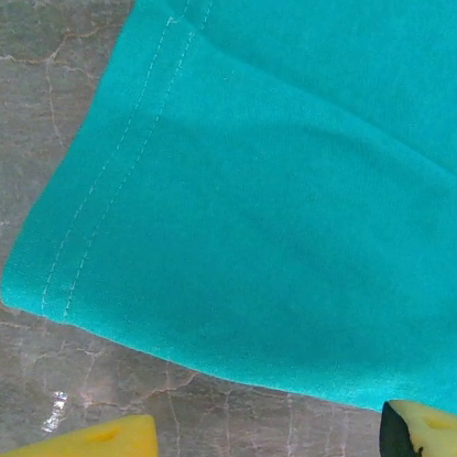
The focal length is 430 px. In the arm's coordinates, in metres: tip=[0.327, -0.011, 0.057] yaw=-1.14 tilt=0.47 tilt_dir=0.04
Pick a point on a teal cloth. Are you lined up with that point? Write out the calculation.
Teal cloth: pixel (345, 202)
Spot straight below the gripper: (247, 382)
Error right in the image ≈ 0.033 m
Error up in the image ≈ 0.053 m
Image right, in the arm's axes = (cos(yaw), sin(yaw)) = (cos(-1.14), sin(-1.14)) = (0.418, -0.909)
Image up, in the arm's axes = (-sin(yaw), cos(yaw)) = (0.909, 0.418)
Move = error right × image right + error up × image up = 0.033 × (0.418, -0.909) + 0.053 × (0.909, 0.418) = (0.062, -0.008) m
Target = tip + move = (0.327, -0.011) + (0.062, -0.008) = (0.389, -0.019) m
Distance to move = √(0.062² + (-0.008)²) = 0.063 m
Lined up (within 0.02 m)? 0.063 ≥ 0.02, so no
